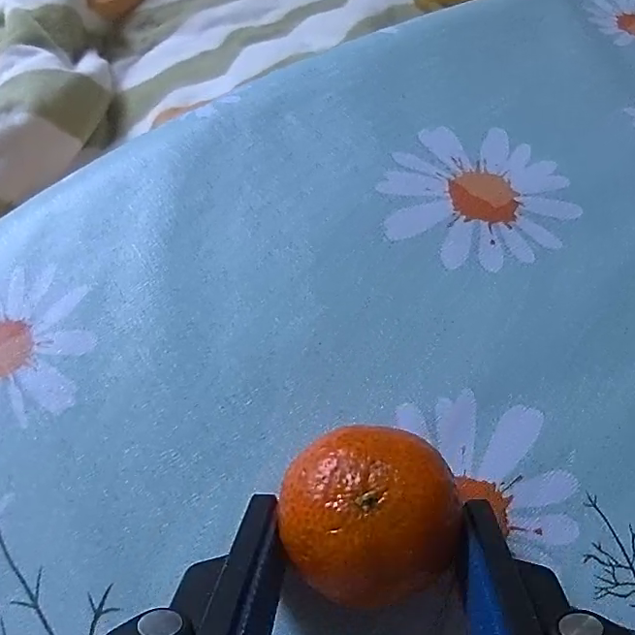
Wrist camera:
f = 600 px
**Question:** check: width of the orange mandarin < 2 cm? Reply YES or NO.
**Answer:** NO

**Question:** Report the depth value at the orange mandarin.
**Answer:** approx. 10 cm

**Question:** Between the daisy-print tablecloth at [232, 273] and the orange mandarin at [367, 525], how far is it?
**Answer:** approx. 9 cm

